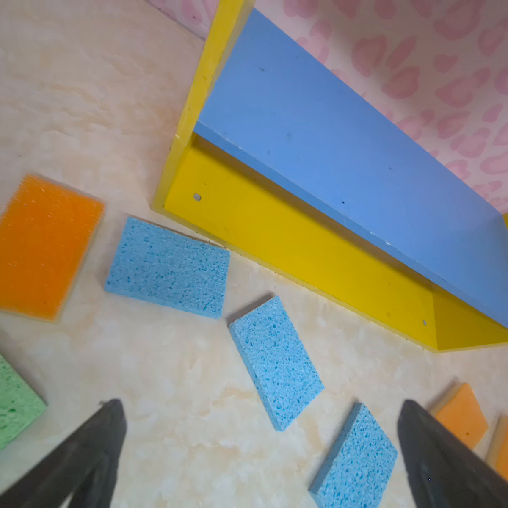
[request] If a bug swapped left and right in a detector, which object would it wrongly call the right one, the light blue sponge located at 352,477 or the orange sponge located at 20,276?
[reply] the orange sponge
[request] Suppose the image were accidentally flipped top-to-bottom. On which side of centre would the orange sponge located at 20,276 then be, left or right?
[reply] left
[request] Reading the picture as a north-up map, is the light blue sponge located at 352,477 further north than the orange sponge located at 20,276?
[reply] no
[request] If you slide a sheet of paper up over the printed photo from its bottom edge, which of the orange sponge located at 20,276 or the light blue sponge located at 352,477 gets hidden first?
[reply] the light blue sponge
